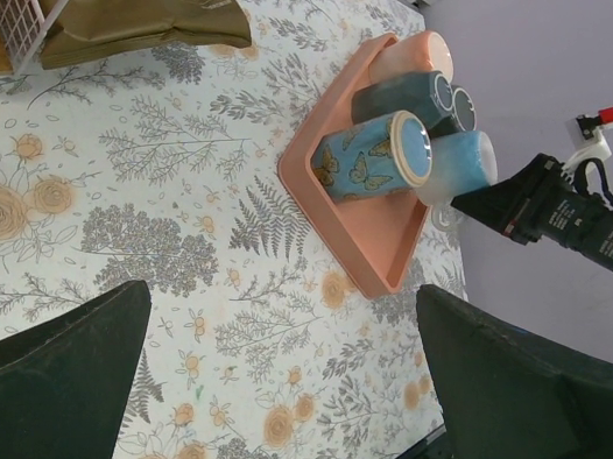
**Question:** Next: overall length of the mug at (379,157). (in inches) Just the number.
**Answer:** 5.0

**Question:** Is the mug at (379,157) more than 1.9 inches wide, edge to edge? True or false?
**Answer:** True.

